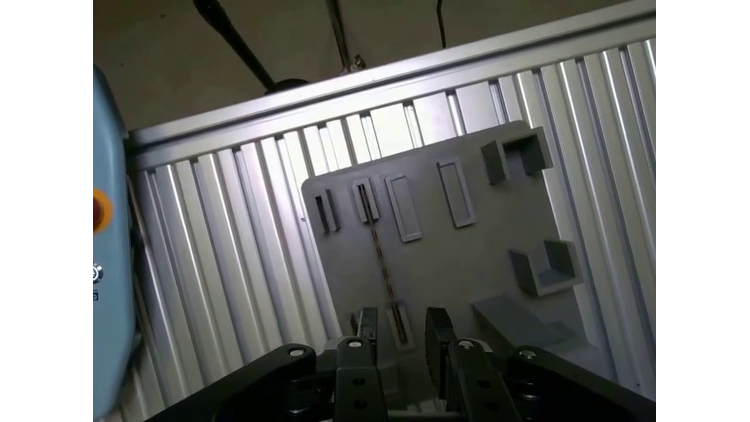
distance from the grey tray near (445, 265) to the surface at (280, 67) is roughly 101.6 centimeters
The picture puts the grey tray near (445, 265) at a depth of 30.2 centimeters.
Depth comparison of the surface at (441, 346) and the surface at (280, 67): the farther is the surface at (280, 67).
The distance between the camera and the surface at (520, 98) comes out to 30.9 centimeters.
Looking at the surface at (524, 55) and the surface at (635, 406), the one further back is the surface at (524, 55).
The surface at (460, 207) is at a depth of 29.6 centimeters.
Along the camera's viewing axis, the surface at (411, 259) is 30.2 centimeters out.
